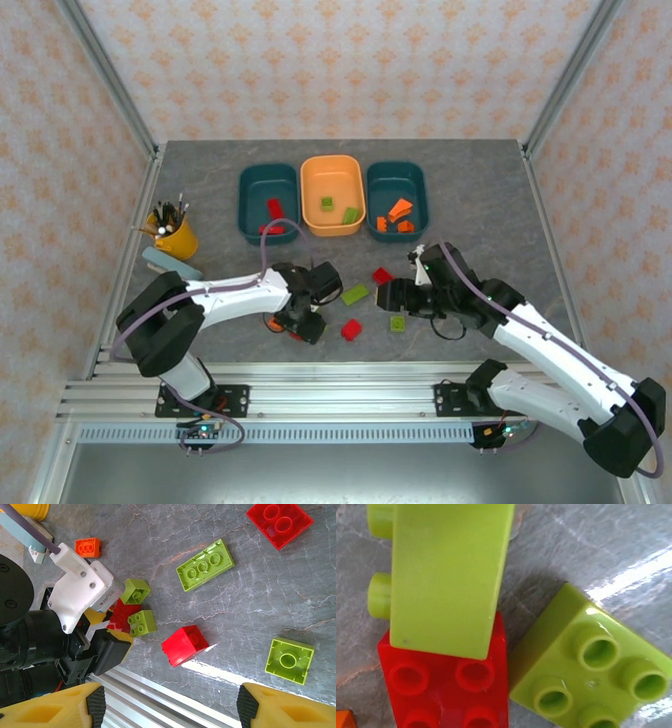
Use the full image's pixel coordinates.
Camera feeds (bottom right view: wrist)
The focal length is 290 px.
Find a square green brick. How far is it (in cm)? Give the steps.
Location: (589, 670)
Edges: (528, 632), (634, 711)
Size in pixels = √((634 − 528)² + (711 − 632)²) = 132 px
Actual size ≈ 3.5 cm
Depth = focal length × actual size ÷ size in pixels = 290 × 3.5 ÷ 132 = 7.7 cm
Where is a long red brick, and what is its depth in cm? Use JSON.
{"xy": [454, 712], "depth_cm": 7.6}
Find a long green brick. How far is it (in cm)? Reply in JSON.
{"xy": [446, 556], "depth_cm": 4.9}
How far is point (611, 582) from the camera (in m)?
0.08
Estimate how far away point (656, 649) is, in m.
0.07
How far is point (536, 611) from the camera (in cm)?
8.5
